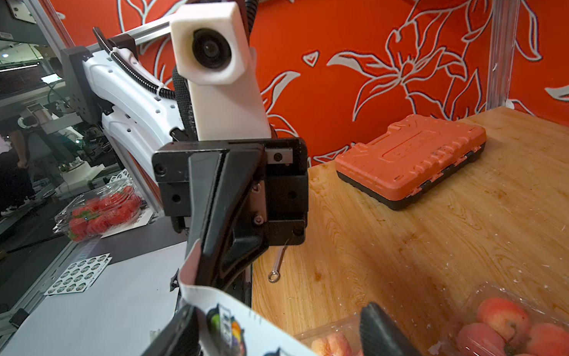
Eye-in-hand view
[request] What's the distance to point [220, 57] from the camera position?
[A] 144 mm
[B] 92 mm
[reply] A
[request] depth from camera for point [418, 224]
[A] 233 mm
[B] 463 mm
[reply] B
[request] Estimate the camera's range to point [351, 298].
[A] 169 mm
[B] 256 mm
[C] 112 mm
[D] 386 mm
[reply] D
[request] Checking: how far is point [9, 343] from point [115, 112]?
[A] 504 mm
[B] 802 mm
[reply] A
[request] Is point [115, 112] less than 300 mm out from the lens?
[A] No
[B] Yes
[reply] A
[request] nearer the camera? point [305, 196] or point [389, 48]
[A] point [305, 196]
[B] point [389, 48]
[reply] A
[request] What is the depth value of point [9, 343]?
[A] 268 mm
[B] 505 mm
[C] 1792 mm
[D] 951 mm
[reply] B
